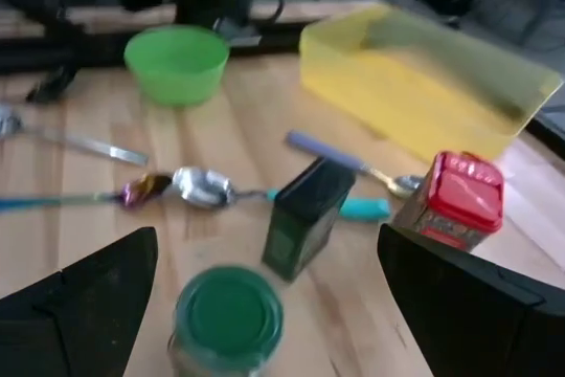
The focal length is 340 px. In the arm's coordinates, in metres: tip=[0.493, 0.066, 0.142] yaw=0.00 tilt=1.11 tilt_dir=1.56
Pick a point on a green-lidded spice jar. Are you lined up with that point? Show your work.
Green-lidded spice jar: at (228, 312)
Where the gripper would land, going straight down: (267, 306)
Offset right in the picture ≈ -0.016 m
Offset up in the picture ≈ -0.003 m
Picture right, in the arm's axes = (cos(yaw), sin(yaw)) = (cos(0.00), sin(0.00)) = (1.000, 0.000)
Picture up, in the arm's axes = (-sin(yaw), cos(yaw)) = (0.000, 1.000)
Move = offset right · picture right + offset up · picture up = -0.016 · (1.000, 0.000) + (-0.003) · (0.000, 1.000) = (-0.016, -0.003) m
Target = tip + move = (0.493, 0.066) + (-0.016, -0.003) = (0.477, 0.063) m
Distance to move = √((-0.016)² + (-0.003)²) = 0.016 m
Lined up (within 0.02 m)? 0.016 < 0.02, so yes
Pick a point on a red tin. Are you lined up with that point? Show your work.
Red tin: at (455, 204)
Where the gripper would land, going straight down: (267, 306)
Offset right in the picture ≈ 0.130 m
Offset up in the picture ≈ 0.085 m
Picture right, in the arm's axes = (cos(yaw), sin(yaw)) = (cos(0.00), sin(0.00)) = (1.000, 0.000)
Picture up, in the arm's axes = (-sin(yaw), cos(yaw)) = (0.000, 1.000)
Move = offset right · picture right + offset up · picture up = 0.130 · (1.000, 0.000) + 0.085 · (0.000, 1.000) = (0.130, 0.085) m
Target = tip + move = (0.493, 0.066) + (0.130, 0.085) = (0.623, 0.151) m
Distance to move = √(0.130² + 0.085²) = 0.155 m
Lined up (within 0.02 m)? 0.155 ≥ 0.02, so no
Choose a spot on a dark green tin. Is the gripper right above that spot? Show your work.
Dark green tin: at (303, 226)
Where the gripper would land, going straight down: (267, 306)
Offset right in the picture ≈ 0.027 m
Offset up in the picture ≈ 0.067 m
Picture right, in the arm's axes = (cos(yaw), sin(yaw)) = (cos(0.00), sin(0.00)) = (1.000, 0.000)
Picture up, in the arm's axes = (-sin(yaw), cos(yaw)) = (0.000, 1.000)
Move = offset right · picture right + offset up · picture up = 0.027 · (1.000, 0.000) + 0.067 · (0.000, 1.000) = (0.027, 0.067) m
Target = tip + move = (0.493, 0.066) + (0.027, 0.067) = (0.520, 0.133) m
Distance to move = √(0.027² + 0.067²) = 0.072 m
Lined up (within 0.02 m)? 0.072 ≥ 0.02, so no
